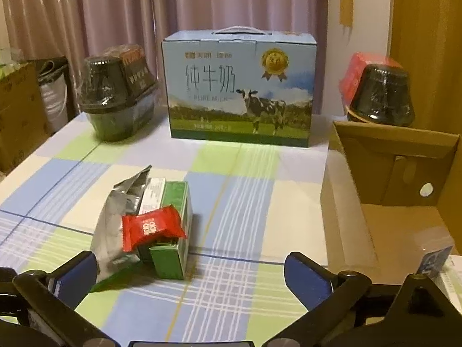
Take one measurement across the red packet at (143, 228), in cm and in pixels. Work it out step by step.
True size ≈ 6.4 cm
Edge pixels: (123, 234), (180, 220)
Apparent size = √((180 − 123)² + (234 − 220)²) = 59 px
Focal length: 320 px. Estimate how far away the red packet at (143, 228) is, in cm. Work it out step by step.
Depth = focal length × true size ÷ apparent size = 320 × 6.4 ÷ 59 = 34.7 cm
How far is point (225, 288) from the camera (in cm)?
33.2
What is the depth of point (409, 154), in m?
0.36
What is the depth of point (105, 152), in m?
0.60
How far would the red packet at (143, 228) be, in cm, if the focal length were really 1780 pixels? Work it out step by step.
Depth = focal length × true size ÷ apparent size = 1780 × 6.4 ÷ 59 = 193.1 cm
